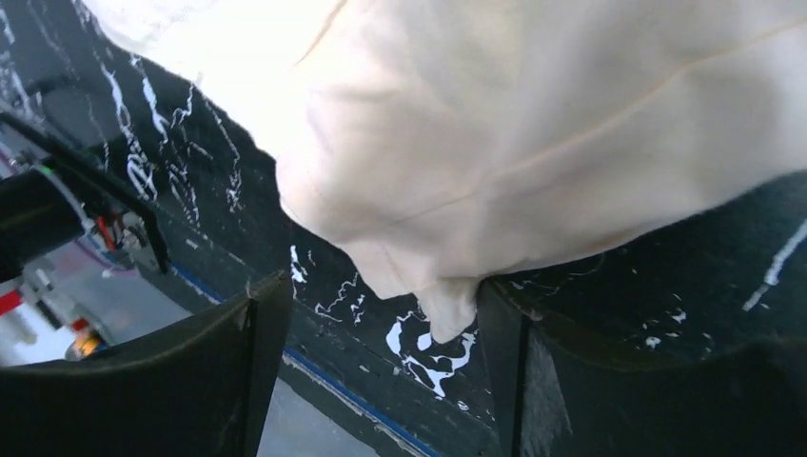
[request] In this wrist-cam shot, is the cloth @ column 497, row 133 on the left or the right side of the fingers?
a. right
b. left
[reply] a
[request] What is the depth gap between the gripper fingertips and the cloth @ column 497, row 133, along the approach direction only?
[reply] 1.0cm
